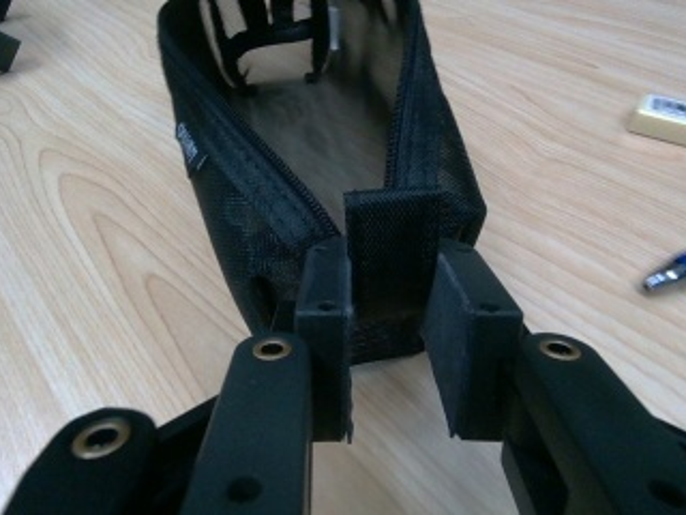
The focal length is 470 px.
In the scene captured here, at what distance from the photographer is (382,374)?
0.490ft

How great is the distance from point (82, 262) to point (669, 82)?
32.9 centimetres

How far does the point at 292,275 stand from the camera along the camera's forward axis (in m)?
0.097

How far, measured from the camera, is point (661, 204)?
0.205m

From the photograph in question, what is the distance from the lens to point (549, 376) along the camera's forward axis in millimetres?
66

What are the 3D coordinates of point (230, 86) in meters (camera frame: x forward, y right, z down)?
(0.264, -0.064, -0.097)

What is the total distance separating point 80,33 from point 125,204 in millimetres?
213

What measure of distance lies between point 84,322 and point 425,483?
0.130 metres

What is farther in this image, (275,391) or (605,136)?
(605,136)

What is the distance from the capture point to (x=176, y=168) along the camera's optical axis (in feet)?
0.751

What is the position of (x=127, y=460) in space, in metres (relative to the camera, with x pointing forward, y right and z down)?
(0.054, -0.025, 0.024)

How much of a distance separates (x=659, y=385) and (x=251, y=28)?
25.1 cm

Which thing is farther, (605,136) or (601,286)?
(605,136)

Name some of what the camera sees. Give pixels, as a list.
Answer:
- black mesh pouch (318, 162)

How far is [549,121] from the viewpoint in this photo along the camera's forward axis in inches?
9.83

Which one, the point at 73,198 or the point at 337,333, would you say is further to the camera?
the point at 73,198

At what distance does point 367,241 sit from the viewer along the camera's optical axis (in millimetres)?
89

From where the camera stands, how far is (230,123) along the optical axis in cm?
11.4
